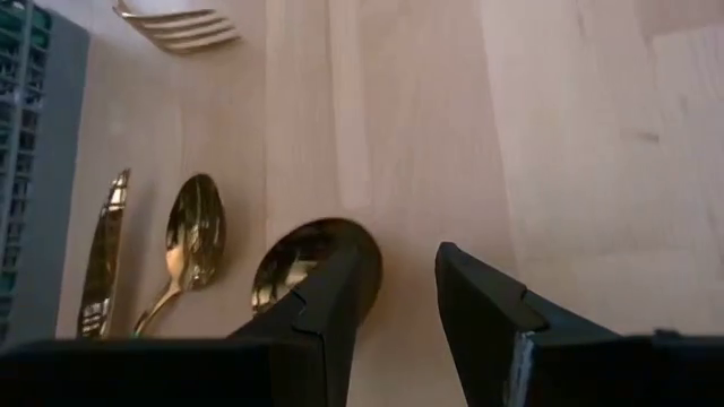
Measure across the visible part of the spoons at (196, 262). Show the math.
Physical span ≈ 2.3 cm
Endpoints: (166, 253), (220, 270)
Span in pixels = √((220 - 166)² + (270 - 253)²) = 57 px
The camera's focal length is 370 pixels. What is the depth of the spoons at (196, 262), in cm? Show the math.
Distance = focal length × physical span / span in pixels = 370 × 2.3 / 57 = 14.9 cm
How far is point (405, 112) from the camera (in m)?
0.146
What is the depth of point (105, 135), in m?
0.203
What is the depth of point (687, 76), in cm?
11.6
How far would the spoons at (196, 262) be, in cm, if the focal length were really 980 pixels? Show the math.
Distance = focal length × physical span / span in pixels = 980 × 2.3 / 57 = 39.5 cm
